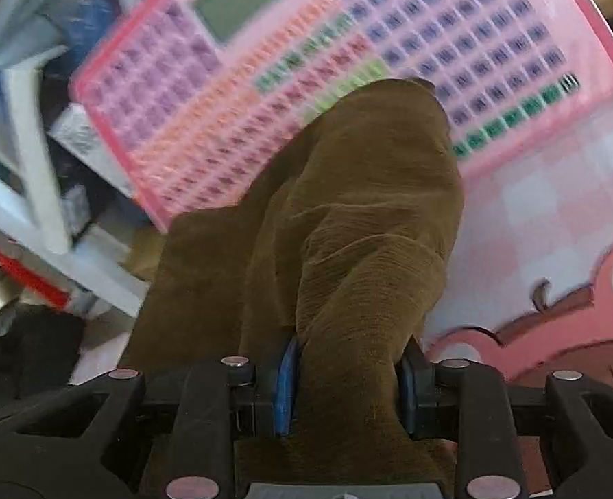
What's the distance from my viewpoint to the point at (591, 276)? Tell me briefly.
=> Along the camera's viewing axis, the point at (591, 276) is 0.192 metres out.
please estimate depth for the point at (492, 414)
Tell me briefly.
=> The depth of the point at (492, 414) is 0.075 metres.
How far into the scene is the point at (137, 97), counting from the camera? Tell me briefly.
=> Relative to the camera, the point at (137, 97) sits at a depth of 0.324 metres.
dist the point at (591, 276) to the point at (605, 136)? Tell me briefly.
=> The point at (591, 276) and the point at (605, 136) are 0.080 metres apart.
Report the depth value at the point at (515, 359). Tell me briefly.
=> The range from the camera to the point at (515, 359) is 0.199 metres.
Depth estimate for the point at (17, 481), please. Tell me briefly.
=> The distance from the camera to the point at (17, 481) is 0.056 metres.
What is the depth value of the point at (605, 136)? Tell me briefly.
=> The point at (605, 136) appears at a camera distance of 0.222 metres.
